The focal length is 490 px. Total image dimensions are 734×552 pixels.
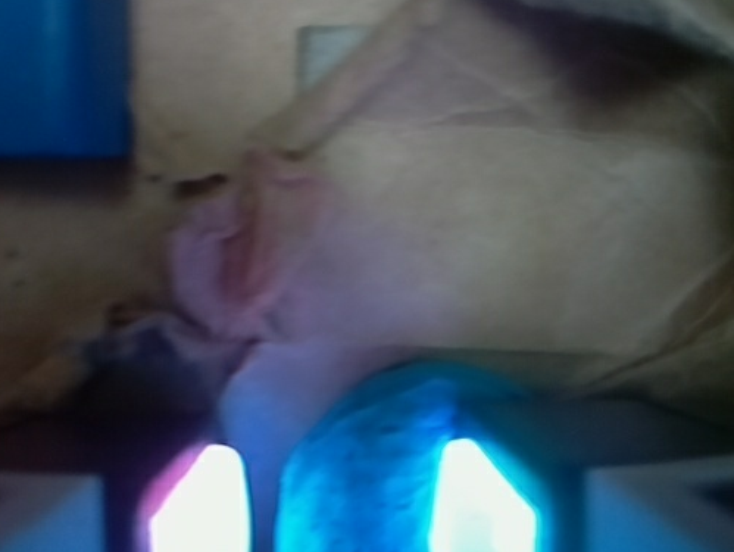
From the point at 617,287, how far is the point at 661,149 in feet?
0.05

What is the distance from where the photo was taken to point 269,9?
4.0 cm

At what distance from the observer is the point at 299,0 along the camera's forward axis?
0.133 ft

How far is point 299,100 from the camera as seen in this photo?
42 mm

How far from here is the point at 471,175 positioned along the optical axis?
1.86 inches

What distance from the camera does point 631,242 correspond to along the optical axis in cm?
5.2

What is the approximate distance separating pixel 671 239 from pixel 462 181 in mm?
25

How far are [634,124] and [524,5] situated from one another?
1.7 centimetres

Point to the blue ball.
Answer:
[365,498]

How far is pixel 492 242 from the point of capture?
1.93 inches

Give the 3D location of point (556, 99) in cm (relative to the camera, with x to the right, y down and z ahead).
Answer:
(1.9, -1.7, 4.8)

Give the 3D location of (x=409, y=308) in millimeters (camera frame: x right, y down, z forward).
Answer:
(4, 3, 48)

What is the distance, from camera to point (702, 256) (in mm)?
53

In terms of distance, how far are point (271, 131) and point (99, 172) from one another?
16mm

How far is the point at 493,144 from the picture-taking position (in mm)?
47
